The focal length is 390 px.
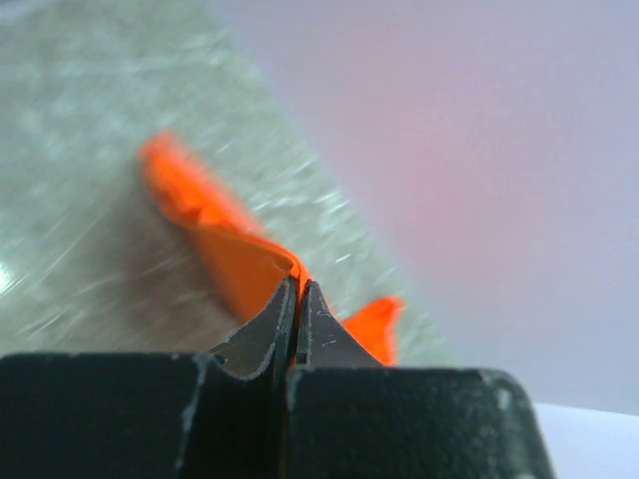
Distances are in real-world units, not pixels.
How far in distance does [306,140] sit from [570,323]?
1.867 feet

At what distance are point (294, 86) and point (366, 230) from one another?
0.968 feet

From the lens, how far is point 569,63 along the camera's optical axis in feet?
1.371

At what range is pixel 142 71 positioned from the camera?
1.525ft

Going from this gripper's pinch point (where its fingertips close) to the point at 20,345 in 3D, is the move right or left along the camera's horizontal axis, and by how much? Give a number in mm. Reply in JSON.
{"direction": "left", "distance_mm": 261}

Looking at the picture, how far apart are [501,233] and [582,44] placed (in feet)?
0.947

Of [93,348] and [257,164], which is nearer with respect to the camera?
[93,348]

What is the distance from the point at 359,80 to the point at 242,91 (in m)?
0.174

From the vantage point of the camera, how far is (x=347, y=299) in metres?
0.684

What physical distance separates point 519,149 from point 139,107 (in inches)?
18.88

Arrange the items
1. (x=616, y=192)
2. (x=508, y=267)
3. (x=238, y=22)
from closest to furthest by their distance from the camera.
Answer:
(x=616, y=192), (x=238, y=22), (x=508, y=267)

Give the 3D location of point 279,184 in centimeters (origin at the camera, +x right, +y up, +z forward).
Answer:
(-6.0, 8.9, 60.3)

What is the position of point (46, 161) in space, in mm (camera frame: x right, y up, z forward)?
(-267, 80, 380)

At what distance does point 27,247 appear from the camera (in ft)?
1.182

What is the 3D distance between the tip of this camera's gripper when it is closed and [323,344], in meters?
0.064

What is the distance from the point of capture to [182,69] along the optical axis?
50.5 cm

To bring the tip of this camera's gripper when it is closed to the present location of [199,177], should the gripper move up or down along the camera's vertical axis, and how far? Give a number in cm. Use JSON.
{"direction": "up", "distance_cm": 10.1}

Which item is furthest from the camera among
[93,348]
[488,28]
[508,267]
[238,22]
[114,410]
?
[508,267]

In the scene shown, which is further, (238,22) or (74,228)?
(238,22)

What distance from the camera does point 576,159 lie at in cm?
48.6

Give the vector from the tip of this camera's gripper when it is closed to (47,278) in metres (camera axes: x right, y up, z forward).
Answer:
(-0.252, -0.017, 0.219)

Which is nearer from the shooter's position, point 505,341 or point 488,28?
point 488,28

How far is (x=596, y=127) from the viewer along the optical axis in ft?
1.477

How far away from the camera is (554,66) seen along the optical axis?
1.398 feet

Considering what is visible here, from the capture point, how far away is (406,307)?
0.819 metres

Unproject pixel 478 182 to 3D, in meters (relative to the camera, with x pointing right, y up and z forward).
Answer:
(0.236, 0.088, 0.571)
